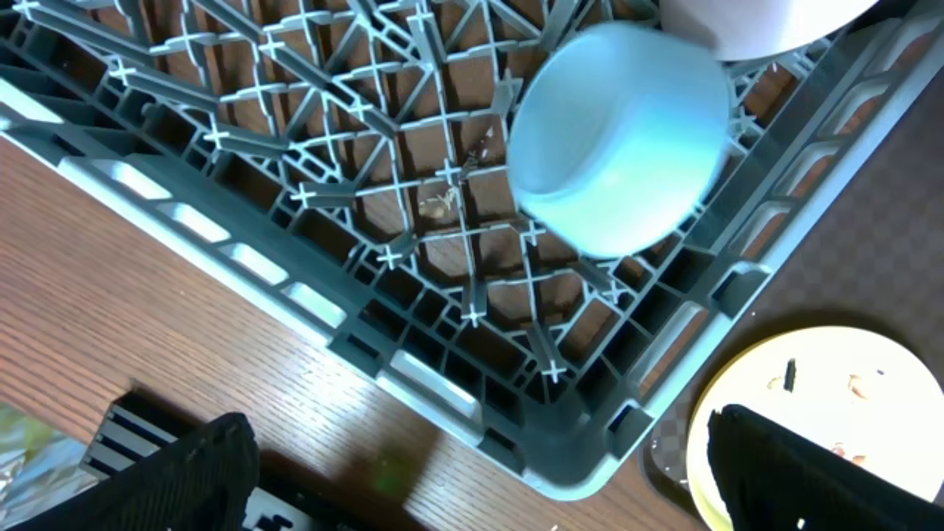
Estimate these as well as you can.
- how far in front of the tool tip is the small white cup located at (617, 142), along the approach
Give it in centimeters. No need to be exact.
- About 15 cm, forward only.
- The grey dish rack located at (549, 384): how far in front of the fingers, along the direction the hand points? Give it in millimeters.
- 198 mm from the fingertips.
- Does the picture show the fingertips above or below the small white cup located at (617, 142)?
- In the picture, the fingertips are below the small white cup located at (617, 142).
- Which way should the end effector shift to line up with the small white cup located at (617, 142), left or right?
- Should be right.
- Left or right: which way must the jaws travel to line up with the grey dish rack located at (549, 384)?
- Confirmed: right.
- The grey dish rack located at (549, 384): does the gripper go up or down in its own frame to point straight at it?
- It's down in the gripper's frame.
